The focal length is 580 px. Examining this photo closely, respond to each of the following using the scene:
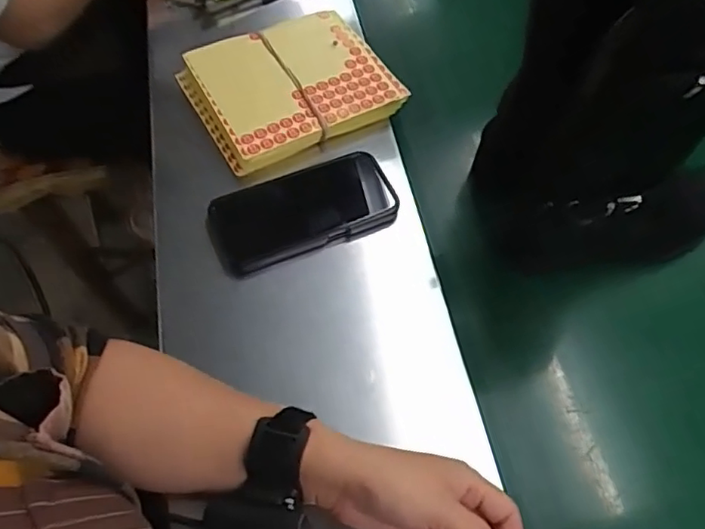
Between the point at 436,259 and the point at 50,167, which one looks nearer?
the point at 436,259

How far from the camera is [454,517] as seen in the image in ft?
1.177

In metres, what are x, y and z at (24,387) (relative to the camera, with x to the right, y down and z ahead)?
(-0.164, 0.061, 0.291)

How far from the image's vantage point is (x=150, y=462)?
38.7cm

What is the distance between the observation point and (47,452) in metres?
0.269

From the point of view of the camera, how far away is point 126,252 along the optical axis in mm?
1080

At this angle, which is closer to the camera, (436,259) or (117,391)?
(117,391)

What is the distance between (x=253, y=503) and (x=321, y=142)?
352mm

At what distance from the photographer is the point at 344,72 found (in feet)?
1.990

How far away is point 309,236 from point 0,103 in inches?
21.13

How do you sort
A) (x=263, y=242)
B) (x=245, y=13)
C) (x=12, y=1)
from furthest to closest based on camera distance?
(x=245, y=13), (x=12, y=1), (x=263, y=242)

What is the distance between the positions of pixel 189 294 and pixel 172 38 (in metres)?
0.356

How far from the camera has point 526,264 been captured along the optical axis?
0.589 metres

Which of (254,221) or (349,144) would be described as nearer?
(254,221)

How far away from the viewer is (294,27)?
0.657 metres

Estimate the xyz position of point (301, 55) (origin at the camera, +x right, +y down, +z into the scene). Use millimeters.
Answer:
(-58, -238, 663)

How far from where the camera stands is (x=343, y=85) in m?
0.599

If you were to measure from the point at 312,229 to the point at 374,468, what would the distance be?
0.232 metres

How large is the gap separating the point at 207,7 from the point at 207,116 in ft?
0.576

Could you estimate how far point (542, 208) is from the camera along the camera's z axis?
0.485 metres

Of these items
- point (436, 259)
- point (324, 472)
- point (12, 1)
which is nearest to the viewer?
point (324, 472)

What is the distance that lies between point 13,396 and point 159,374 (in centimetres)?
13.0

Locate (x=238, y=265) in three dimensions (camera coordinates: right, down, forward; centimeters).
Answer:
(-10.2, 0.1, 52.0)
